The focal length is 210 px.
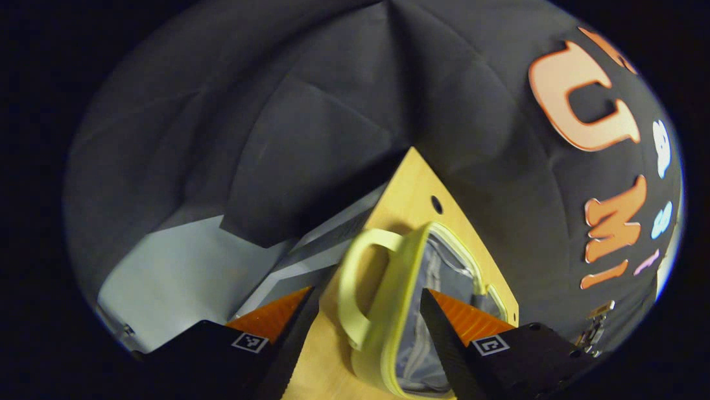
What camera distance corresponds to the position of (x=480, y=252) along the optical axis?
0.580 m

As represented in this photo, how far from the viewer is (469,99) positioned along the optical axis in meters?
0.397

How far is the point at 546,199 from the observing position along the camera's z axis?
16.37 inches

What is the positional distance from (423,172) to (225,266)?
2.842ft

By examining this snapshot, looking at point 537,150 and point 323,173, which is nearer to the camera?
point 537,150

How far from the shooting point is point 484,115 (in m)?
0.404

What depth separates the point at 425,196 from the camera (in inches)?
19.03

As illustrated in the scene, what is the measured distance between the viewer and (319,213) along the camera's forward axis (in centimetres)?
79.9

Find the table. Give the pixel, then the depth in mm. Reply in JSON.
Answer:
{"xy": [411, 188], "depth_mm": 456}

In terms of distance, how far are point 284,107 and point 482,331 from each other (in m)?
0.618

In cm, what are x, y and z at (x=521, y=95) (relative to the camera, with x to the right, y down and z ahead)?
(39.9, -29.9, 32.1)

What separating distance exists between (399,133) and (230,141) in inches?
19.97

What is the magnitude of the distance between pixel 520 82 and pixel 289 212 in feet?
2.899

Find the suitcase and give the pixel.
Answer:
[388, 330]

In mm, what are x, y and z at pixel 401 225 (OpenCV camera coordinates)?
(83, 52, 362)

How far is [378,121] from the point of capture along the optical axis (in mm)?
547

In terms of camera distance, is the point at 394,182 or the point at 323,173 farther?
the point at 323,173

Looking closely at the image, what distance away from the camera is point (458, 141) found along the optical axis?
48.6 centimetres

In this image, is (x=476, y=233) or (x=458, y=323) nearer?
(x=458, y=323)
